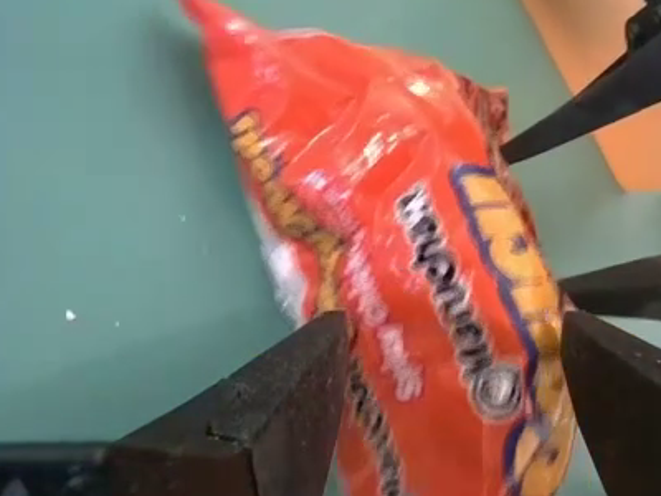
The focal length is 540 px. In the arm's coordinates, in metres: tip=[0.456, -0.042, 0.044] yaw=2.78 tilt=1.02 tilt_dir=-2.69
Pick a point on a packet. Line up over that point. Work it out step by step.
Packet: at (390, 217)
Going straight down, the gripper lands at: (456, 334)
Error right in the picture ≈ -0.012 m
Error up in the picture ≈ 0.023 m
Picture right, in the arm's axes = (cos(yaw), sin(yaw)) = (cos(2.78), sin(2.78)) = (-0.935, 0.354)
Picture up, in the arm's axes = (-sin(yaw), cos(yaw)) = (-0.354, -0.935)
Move = error right × picture right + error up × picture up = -0.012 × (-0.935, 0.354) + 0.023 × (-0.354, -0.935) = (0.003, -0.026) m
Goal = tip + move = (0.456, -0.042) + (0.003, -0.026) = (0.459, -0.068) m
Distance to move = √(0.003² + (-0.026)²) = 0.026 m
Lined up to begin with (within 0.02 m)? 0.026 ≥ 0.02, so no
